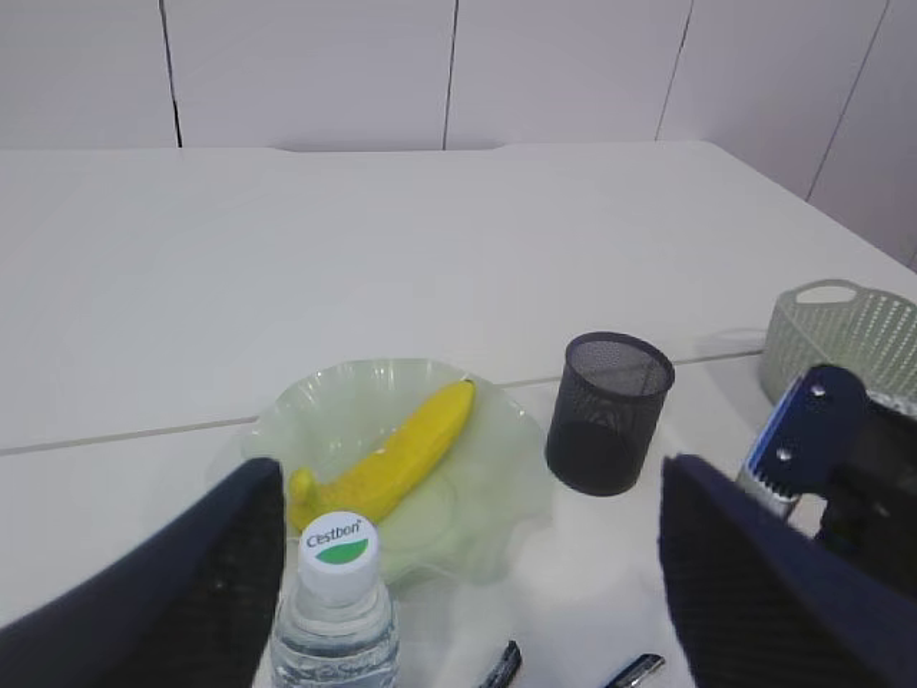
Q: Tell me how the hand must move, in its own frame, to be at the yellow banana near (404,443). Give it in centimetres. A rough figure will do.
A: left: 5, down: 20 and forward: 36
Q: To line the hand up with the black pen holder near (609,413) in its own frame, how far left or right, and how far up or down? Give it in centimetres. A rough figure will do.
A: right: 10 and down: 17
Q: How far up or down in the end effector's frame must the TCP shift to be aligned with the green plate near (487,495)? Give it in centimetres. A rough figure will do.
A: down: 25
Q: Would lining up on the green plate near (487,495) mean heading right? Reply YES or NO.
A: YES.
